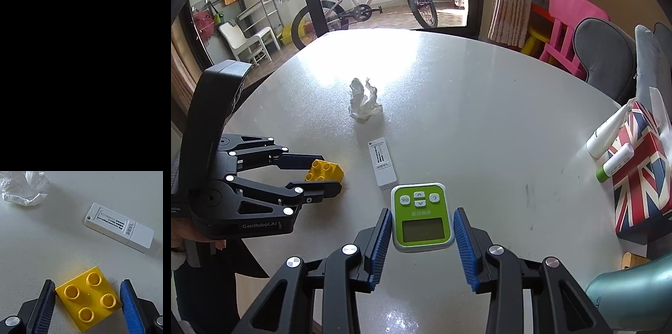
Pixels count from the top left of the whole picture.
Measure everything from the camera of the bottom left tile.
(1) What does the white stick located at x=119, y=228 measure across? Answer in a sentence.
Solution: The white stick located at x=119, y=228 has a width of 22 millimeters.
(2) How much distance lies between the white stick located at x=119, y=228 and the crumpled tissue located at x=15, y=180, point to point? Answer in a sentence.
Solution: A straight line from the white stick located at x=119, y=228 to the crumpled tissue located at x=15, y=180 would be 90 millimeters long.
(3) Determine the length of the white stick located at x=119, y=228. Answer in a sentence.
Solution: The longest measurement of the white stick located at x=119, y=228 is around 58 millimeters.
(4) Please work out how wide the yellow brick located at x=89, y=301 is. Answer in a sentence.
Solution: The yellow brick located at x=89, y=301 measures 32 millimeters across.
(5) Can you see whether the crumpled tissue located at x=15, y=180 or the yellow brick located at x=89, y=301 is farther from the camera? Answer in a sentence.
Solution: For the crumpled tissue located at x=15, y=180 versus the yellow brick located at x=89, y=301, the deeper object is the crumpled tissue.
